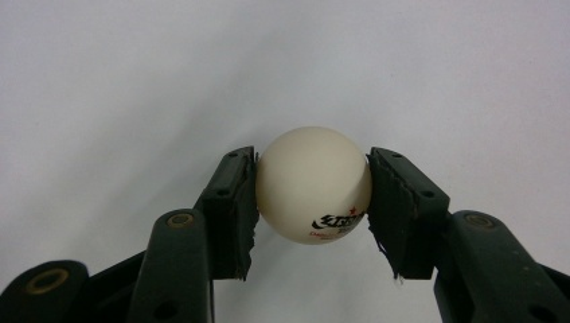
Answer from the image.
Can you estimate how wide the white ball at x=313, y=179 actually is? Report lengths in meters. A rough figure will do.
Somewhere near 0.03 m.
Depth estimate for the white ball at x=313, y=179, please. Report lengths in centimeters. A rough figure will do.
Approximately 8 cm.
